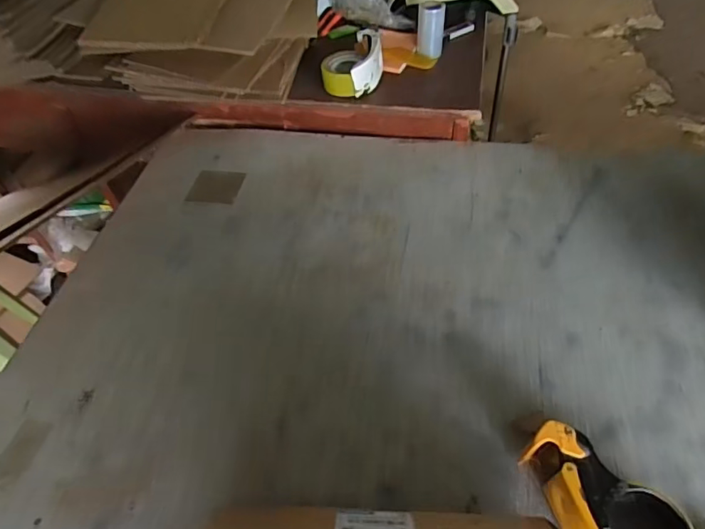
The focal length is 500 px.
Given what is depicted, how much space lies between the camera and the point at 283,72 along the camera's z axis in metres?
0.989

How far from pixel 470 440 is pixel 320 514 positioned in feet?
0.640

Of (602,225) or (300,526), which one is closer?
(300,526)

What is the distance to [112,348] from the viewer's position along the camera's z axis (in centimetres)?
68.7

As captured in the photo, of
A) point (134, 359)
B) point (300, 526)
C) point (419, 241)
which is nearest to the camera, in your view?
point (300, 526)

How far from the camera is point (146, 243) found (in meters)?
0.813

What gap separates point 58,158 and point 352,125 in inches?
33.38

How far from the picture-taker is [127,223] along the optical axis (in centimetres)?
84.1

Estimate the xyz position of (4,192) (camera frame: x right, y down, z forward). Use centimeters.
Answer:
(-95.2, -19.8, 136.5)

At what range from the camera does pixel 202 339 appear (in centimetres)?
70.7

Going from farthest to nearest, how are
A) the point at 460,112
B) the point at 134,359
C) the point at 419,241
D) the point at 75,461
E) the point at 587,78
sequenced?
the point at 587,78, the point at 460,112, the point at 419,241, the point at 134,359, the point at 75,461

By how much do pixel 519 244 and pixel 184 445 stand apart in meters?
0.562

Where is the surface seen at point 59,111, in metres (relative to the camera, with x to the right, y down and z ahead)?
(-0.647, -0.337, 1.101)

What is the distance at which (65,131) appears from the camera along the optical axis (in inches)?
46.40

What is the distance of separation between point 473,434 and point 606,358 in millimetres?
211

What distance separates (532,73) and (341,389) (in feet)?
7.489

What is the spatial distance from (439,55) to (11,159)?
1126 mm

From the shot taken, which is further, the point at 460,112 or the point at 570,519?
the point at 460,112

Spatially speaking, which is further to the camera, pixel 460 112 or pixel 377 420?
pixel 460 112

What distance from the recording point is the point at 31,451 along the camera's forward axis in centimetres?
60.1

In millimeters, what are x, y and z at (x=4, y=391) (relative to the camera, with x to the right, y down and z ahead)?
(-459, 168, 658)

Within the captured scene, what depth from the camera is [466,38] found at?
107.8cm

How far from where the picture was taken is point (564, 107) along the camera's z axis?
2287 mm
